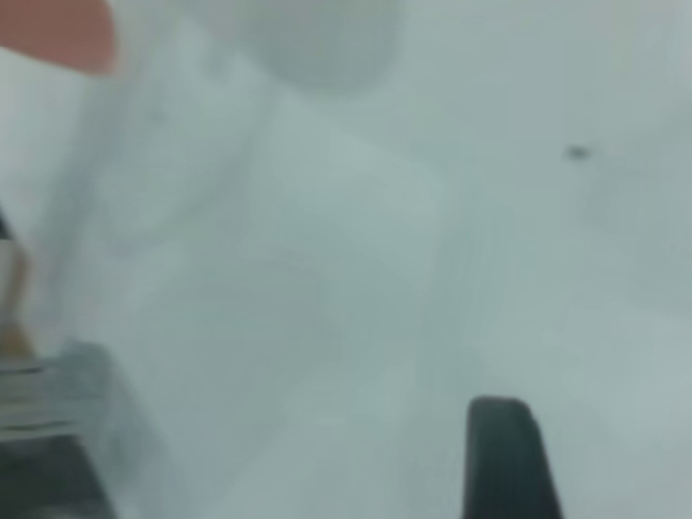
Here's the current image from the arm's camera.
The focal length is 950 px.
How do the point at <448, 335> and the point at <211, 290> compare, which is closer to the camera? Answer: The point at <448, 335> is in front.
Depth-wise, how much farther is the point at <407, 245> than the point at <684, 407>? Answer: The gap is 3.3 inches.
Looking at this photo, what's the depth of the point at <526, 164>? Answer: Its depth is about 11.6 inches.
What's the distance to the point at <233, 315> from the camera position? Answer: About 16.7 inches from the camera.
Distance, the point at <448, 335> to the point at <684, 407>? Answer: Somewhere around 3.4 inches.
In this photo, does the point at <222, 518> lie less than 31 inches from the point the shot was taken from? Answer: Yes.
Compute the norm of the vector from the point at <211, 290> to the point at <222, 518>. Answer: Roughly 4.0 inches.
